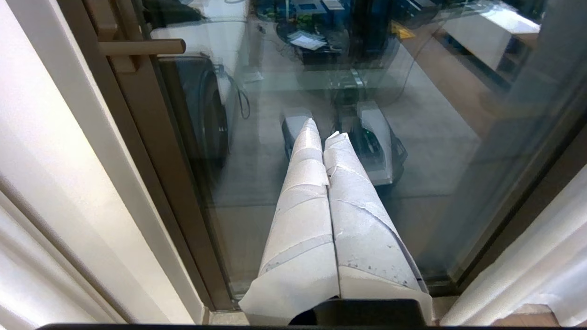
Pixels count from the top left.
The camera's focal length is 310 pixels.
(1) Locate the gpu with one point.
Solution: I can't find the gpu in this picture.
